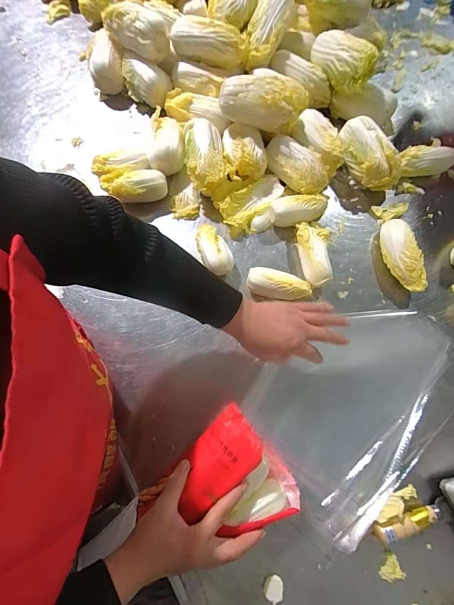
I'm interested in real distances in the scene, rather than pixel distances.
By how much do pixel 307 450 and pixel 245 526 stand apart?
14.2 centimetres

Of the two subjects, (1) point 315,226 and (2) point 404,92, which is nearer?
(1) point 315,226

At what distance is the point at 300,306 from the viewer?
0.41m

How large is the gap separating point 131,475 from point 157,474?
1.46 inches

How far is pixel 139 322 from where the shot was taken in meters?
0.50

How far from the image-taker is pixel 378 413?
46.5 centimetres

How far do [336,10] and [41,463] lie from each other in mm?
879

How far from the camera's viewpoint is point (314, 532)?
410 millimetres

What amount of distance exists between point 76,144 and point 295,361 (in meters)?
0.62

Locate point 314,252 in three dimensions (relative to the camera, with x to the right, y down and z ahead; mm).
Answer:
(148, -85, 506)

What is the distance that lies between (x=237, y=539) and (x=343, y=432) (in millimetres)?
215

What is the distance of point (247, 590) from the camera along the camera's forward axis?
0.39 meters

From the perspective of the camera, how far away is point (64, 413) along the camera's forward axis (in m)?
0.23

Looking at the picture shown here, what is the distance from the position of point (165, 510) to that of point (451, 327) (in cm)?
52.7

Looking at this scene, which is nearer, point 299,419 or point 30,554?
point 30,554

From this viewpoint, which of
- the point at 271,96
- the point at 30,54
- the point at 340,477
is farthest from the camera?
the point at 30,54

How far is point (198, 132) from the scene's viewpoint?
533 millimetres

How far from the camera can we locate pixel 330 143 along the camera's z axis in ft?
1.79

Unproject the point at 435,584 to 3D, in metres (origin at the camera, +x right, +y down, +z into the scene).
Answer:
(0.283, 0.382, 0.403)

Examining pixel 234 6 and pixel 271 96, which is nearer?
pixel 271 96

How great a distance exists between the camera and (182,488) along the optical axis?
0.35 metres

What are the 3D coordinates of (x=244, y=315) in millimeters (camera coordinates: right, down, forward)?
(22, 16, 385)

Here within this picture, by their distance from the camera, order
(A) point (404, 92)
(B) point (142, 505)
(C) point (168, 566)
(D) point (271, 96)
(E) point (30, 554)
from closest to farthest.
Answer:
1. (E) point (30, 554)
2. (C) point (168, 566)
3. (B) point (142, 505)
4. (D) point (271, 96)
5. (A) point (404, 92)
